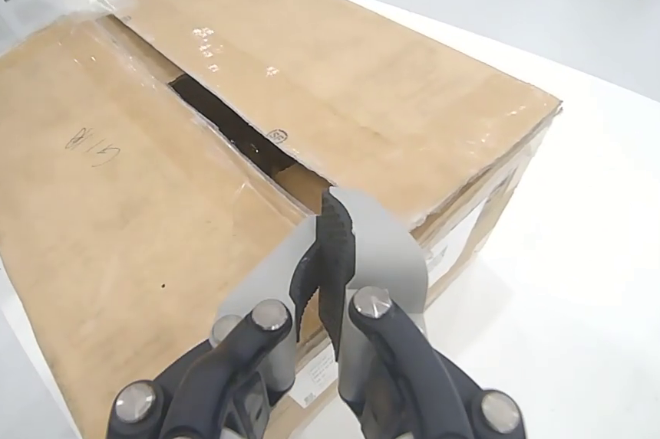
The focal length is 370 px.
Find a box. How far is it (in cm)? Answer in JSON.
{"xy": [140, 155], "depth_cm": 18.6}
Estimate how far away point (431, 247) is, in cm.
16.2
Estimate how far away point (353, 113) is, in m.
0.178
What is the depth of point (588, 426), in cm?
23.9
